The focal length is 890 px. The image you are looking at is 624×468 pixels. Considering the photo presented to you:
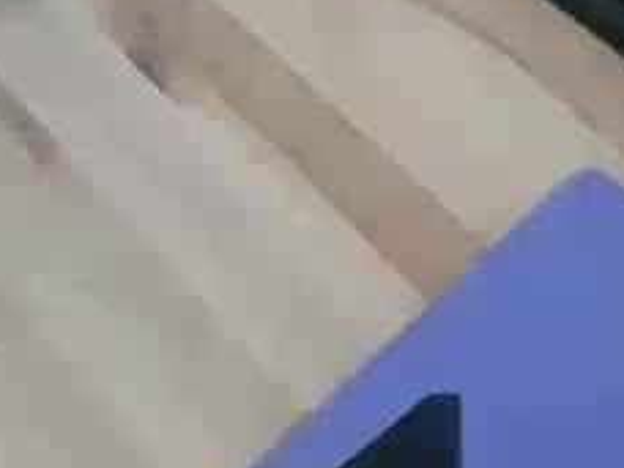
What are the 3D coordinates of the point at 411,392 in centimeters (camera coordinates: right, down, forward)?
(3.5, 5.5, 30.4)

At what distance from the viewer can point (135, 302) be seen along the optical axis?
347mm

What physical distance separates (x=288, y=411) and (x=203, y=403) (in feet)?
0.100

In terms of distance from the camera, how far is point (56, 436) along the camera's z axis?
1.088ft

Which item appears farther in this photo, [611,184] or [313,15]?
[313,15]

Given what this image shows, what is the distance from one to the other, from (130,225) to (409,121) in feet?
0.374

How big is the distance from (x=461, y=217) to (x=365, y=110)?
6.2 cm

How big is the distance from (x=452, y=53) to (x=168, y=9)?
126mm

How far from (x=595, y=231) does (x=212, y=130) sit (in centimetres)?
15.8

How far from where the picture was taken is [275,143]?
36.4cm

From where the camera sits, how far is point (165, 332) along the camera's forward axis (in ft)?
1.112

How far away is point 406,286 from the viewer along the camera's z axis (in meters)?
0.324

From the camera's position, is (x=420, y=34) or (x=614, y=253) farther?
(x=420, y=34)

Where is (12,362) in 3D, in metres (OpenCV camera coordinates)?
(-0.105, 0.047, 0.349)

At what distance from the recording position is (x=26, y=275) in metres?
0.364

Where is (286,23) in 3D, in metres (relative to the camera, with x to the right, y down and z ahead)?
(-0.009, -0.088, 0.388)

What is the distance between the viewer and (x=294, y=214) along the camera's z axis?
1.140 feet

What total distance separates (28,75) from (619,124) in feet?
0.804

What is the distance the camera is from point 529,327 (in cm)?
30.3

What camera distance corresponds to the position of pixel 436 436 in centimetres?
9.0
